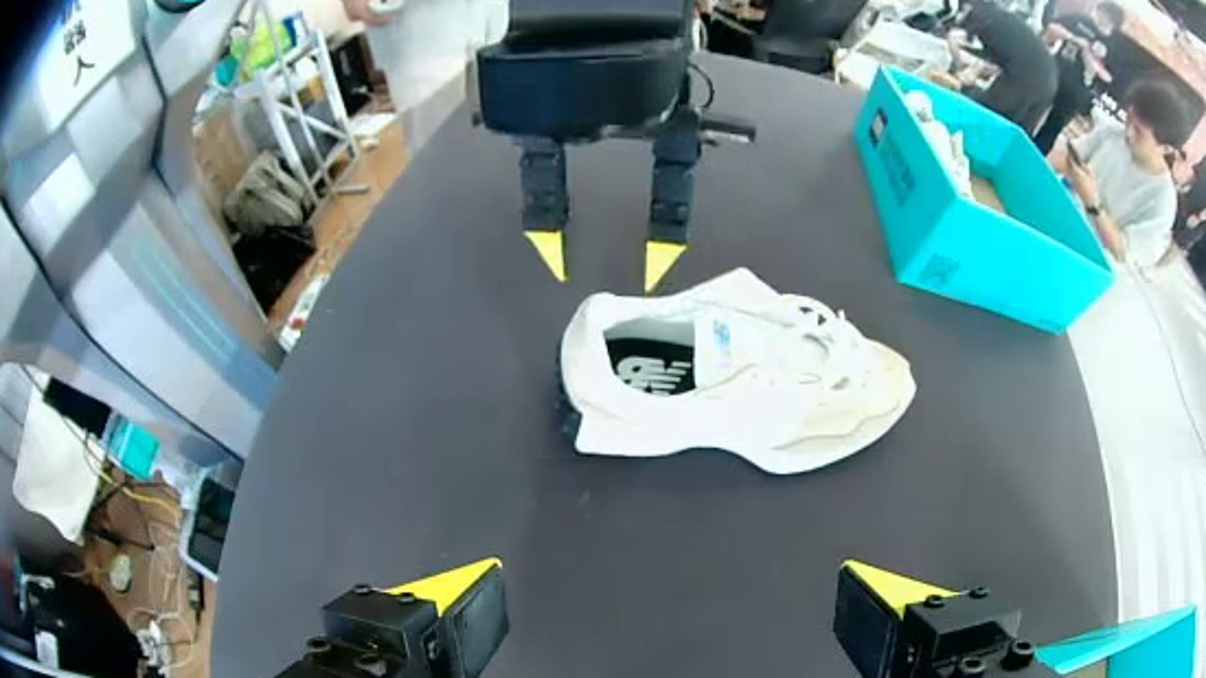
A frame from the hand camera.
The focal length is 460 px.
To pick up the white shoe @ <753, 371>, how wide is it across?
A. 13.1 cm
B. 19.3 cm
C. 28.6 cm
A
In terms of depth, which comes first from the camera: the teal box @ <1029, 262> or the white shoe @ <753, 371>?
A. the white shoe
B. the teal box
A
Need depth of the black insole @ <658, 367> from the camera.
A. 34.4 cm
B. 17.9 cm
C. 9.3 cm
A
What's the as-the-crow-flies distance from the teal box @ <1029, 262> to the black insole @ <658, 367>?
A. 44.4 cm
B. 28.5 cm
A
